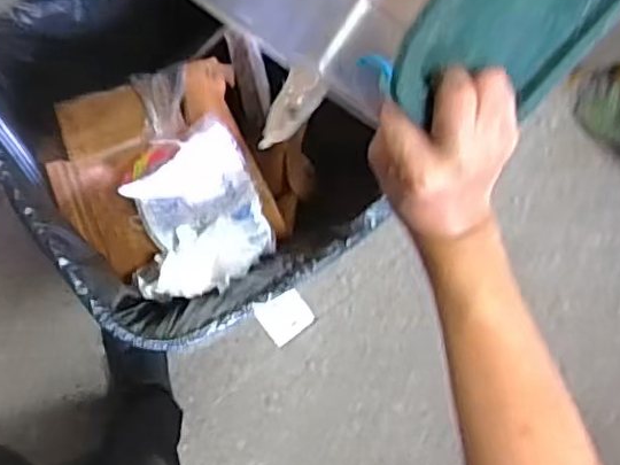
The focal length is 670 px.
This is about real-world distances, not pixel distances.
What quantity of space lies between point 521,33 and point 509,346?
0.684ft

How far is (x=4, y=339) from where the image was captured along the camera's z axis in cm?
124.5

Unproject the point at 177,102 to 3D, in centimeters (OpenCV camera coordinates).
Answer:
(-15.2, -14.6, 74.3)

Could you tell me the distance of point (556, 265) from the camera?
5.514ft

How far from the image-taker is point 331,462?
144.5cm

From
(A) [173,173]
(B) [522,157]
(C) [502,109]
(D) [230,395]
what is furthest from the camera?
(B) [522,157]

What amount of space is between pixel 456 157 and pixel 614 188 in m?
1.413

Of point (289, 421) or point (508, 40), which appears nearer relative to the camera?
point (508, 40)

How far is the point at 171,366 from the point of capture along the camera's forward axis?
1.328m

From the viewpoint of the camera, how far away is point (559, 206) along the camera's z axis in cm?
169.3

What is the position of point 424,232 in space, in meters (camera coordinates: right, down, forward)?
(0.075, 0.001, 0.492)

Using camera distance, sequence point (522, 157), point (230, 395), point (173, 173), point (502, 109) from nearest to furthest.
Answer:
point (502, 109)
point (173, 173)
point (230, 395)
point (522, 157)

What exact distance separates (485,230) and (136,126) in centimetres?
40.8

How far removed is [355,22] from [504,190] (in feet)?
4.259

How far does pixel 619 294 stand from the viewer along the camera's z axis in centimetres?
168.6

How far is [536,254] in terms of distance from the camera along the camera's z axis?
1681mm

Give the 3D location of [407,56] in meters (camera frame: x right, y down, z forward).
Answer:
(0.050, -0.097, 0.393)

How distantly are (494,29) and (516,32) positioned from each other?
0.092 ft

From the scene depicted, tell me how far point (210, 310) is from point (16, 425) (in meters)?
0.757

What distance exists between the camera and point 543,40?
1.655ft

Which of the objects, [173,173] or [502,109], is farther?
[173,173]

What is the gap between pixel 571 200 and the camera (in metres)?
1.700

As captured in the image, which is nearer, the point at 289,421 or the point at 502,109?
the point at 502,109
